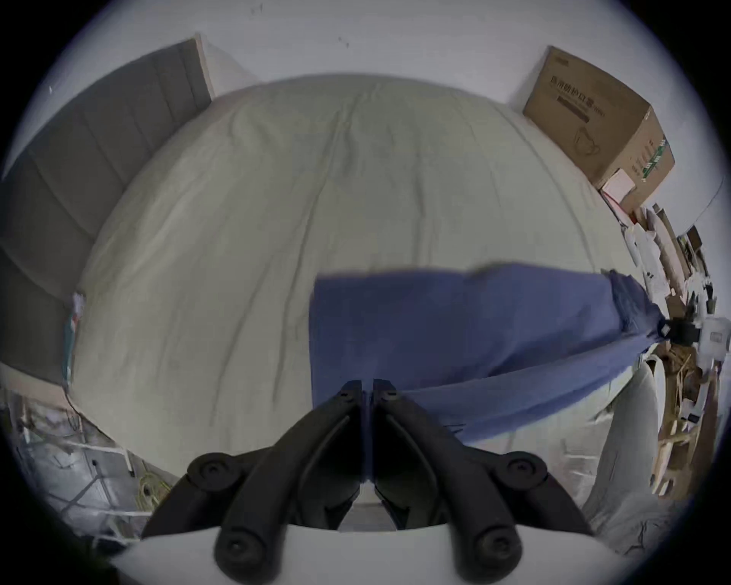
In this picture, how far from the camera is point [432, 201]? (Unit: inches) 9.9
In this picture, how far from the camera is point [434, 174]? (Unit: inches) 10.9
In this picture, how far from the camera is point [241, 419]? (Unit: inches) 5.6
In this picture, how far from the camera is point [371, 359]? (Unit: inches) 6.7
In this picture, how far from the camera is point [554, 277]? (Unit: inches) 8.8
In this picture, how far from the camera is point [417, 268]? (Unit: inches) 8.2
